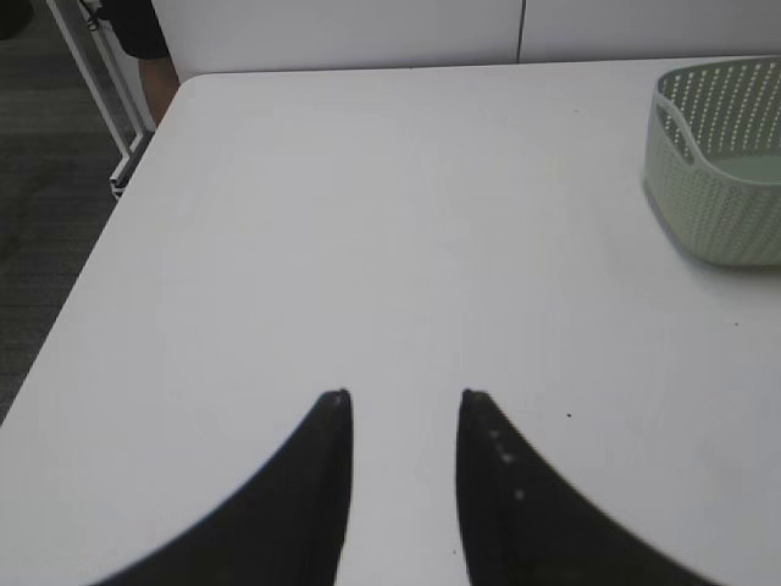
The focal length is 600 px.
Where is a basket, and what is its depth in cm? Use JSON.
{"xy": [720, 220], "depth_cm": 40.1}
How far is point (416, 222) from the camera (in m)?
0.499
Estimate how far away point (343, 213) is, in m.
0.515
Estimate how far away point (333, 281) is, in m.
0.462
